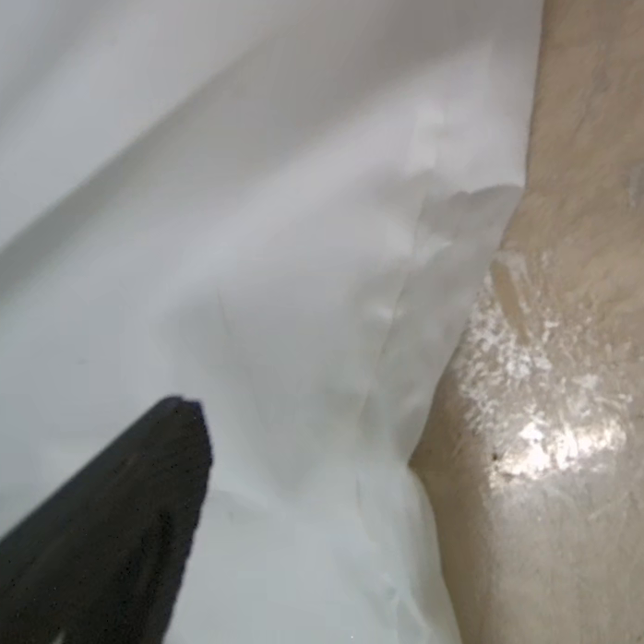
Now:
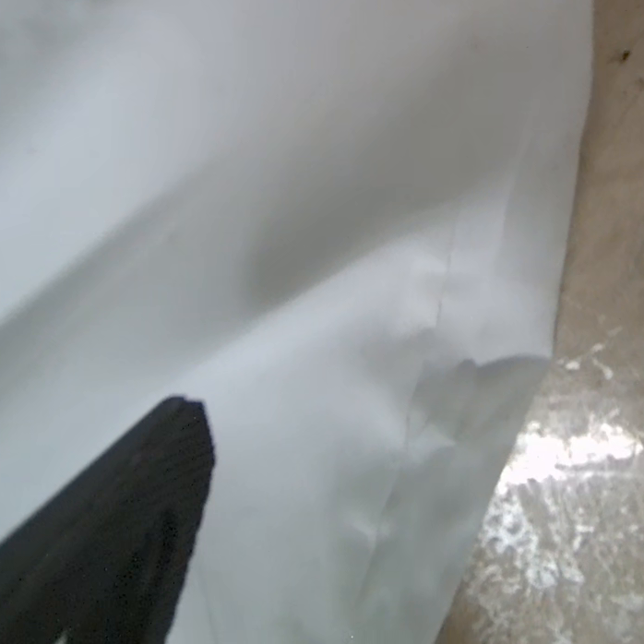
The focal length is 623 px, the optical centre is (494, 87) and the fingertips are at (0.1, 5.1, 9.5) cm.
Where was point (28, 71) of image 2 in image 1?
out of view
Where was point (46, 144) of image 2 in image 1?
[132, 22]
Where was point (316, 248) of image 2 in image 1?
[342, 105]
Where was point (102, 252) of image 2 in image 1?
[174, 108]
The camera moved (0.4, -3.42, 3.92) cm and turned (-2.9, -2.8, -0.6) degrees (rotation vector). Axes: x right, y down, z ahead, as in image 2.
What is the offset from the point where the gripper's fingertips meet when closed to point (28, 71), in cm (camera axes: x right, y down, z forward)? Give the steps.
In image 1: out of view, so can't triangulate
Depth ~ 12.3 cm
Right of the camera = (x - centre x) * depth / focal length = (28 - 494) * 12.3 / 623 = -9.2 cm
Down from the camera = (y - centre y) * depth / focal length = (71 - 87) * 12.3 / 623 = -0.3 cm
Offset = (right, down, depth) - fingertips = (-9.2, -0.3, 12.3) - (0.1, 5.1, 9.5) = (-9.3, -5.4, 2.8) cm
Between the fingers? no
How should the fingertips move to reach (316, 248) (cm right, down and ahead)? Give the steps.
In image 1: (342, 105)
Lens distortion: small
Corrected for the turn = (342, 105) rotated by (2.9, 2.8, 0.6) degrees = (374, 72)
Shift in y = 72 - 248 = -176 px
Pixels from centre = 72 - 87 = -15 px
Depth = (focal length * move down - pixels from centre * move ahead) / shift = (623 * (-3.42) - (-15) * 3.92) / (-176) = (-2130.66 - (-58.8)) / (-176) = -2071.86 / (-176) = 11.8 cm
Right of the camera ~ -3.4 cm
Down from the camera ~ 2.8 cm
Offset = (right, down, depth) - fingertips = (-3.4, 2.8, 11.8) - (0.1, 5.1, 9.5) = (-3.5, -2.3, 2.3) cm
Between the fingers? no
